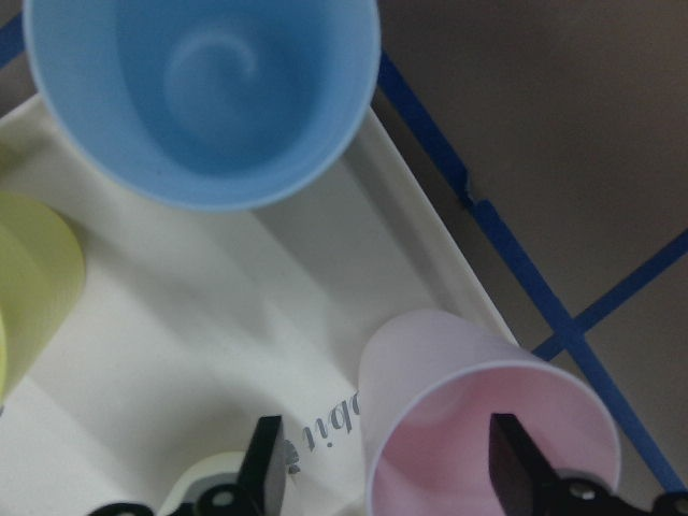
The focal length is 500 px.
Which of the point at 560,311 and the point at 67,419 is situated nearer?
the point at 67,419

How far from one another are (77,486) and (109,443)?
0.02 m

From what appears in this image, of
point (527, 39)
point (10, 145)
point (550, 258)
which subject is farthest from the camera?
point (550, 258)

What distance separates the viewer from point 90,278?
0.20 metres

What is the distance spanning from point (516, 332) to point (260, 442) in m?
0.14

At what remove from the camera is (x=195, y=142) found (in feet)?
0.61

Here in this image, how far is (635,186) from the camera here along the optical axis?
0.730 feet

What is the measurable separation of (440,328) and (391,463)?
0.185ft

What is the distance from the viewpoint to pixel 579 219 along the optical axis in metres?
0.22

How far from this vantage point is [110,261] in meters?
0.20

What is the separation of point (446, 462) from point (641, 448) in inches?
4.67

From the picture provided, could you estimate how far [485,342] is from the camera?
0.16 metres

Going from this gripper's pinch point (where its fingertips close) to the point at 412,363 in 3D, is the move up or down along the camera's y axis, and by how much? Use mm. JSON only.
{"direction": "up", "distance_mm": 24}

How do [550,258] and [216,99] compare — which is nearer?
[216,99]

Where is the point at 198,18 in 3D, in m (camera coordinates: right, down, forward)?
(-0.051, -0.084, 0.172)

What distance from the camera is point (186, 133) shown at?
18.4 centimetres

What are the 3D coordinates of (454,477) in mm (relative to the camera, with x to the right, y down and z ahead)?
(42, 86, 196)

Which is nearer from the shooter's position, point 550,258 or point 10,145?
point 10,145

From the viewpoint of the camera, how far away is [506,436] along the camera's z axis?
138 mm

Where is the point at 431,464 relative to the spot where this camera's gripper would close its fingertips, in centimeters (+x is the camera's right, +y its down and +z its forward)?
(2.2, 2.5, 4.1)

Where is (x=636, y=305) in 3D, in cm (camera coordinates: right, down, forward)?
(13.6, 2.2, 23.4)

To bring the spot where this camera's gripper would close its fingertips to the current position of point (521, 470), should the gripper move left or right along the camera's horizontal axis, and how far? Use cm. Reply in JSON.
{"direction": "right", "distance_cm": 3.1}

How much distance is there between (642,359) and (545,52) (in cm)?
15.1

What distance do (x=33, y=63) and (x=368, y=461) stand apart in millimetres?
129

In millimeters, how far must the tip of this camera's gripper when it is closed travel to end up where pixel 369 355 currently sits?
50

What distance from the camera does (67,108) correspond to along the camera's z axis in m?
0.11

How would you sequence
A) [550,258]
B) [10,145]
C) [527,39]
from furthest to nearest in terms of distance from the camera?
[550,258]
[527,39]
[10,145]
